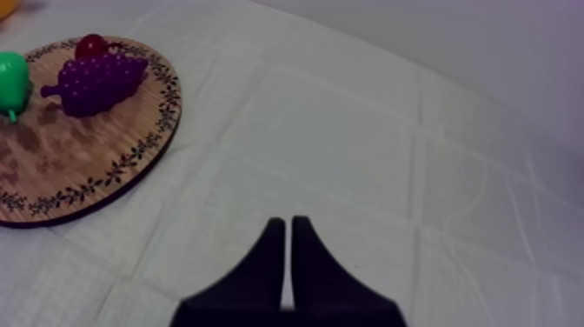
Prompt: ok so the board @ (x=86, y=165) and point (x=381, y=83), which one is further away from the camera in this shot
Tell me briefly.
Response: Point (x=381, y=83) is farther.

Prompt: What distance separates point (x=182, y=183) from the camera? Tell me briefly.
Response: It's 30.8 cm away.

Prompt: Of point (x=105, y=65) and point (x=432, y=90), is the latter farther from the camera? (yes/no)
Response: Yes.

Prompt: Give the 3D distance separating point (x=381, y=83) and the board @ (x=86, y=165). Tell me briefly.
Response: My estimate is 42.8 cm.

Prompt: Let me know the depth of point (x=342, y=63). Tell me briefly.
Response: The depth is 52.4 cm.

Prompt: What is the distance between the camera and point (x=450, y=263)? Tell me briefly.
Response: The camera is 32.0 cm from point (x=450, y=263).

